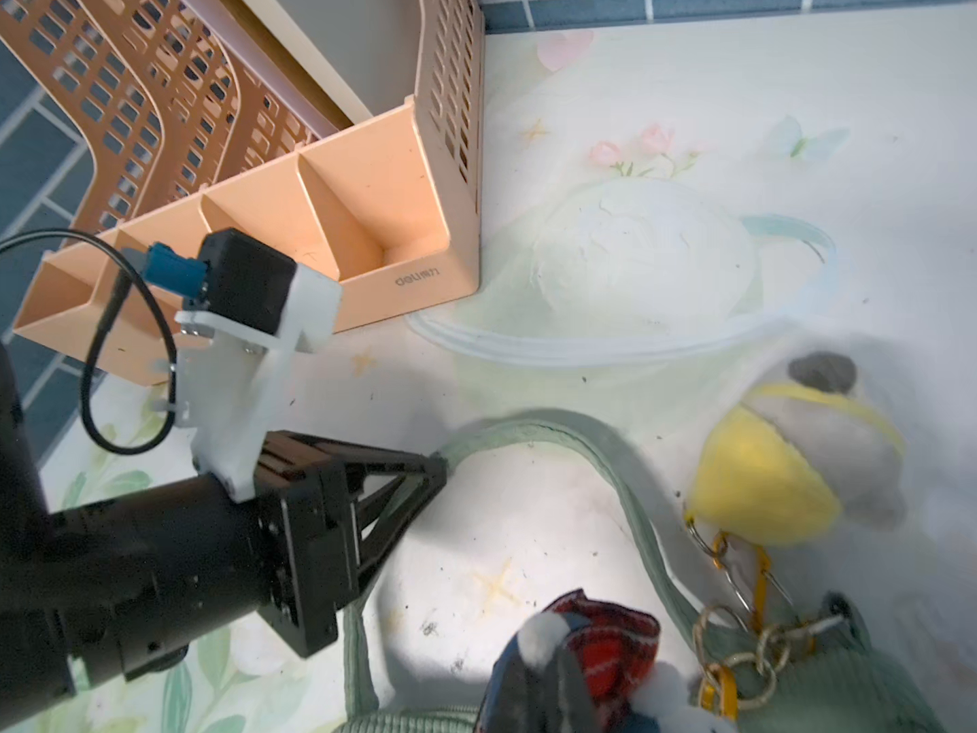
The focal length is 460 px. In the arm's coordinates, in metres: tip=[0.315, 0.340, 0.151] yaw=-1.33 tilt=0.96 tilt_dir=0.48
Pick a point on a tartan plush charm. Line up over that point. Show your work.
Tartan plush charm: pixel (613, 644)
Where the gripper would land: (628, 663)
Error right in the image ≈ 0.018 m (measured in the arm's xy plane; from this camera angle, the point appears left of the landing spot)
Error up in the image ≈ 0.005 m
Image right, in the arm's axes = (cos(yaw), sin(yaw)) = (cos(-1.33), sin(-1.33)) = (0.238, -0.971)
Image up, in the arm's axes = (-sin(yaw), cos(yaw)) = (0.971, 0.238)
Move = error right × image right + error up × image up = 0.018 × (0.238, -0.971) + 0.005 × (0.971, 0.238) = (0.009, -0.016) m
Goal = tip + move = (0.315, 0.340) + (0.009, -0.016) = (0.324, 0.324) m
Distance to move = √(0.009² + (-0.016)²) = 0.018 m
Already lined up (within 0.02 m)? 0.018 < 0.02, so yes
